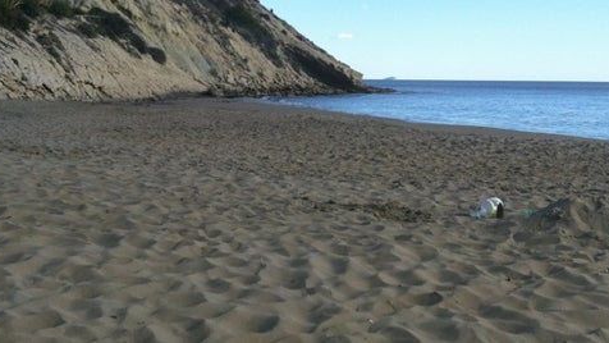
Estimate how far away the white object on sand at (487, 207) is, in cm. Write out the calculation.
Endpoints: (469, 212), (504, 210)
Real span ≈ 35.3 cm
Apparent span = sqrt((504 - 469)^2 + (212 - 210)^2) = 35 px
Focal length ≈ 740 px
Distance = focal length * real span / apparent span = 740 * 35.3 / 35 = 746.3 cm
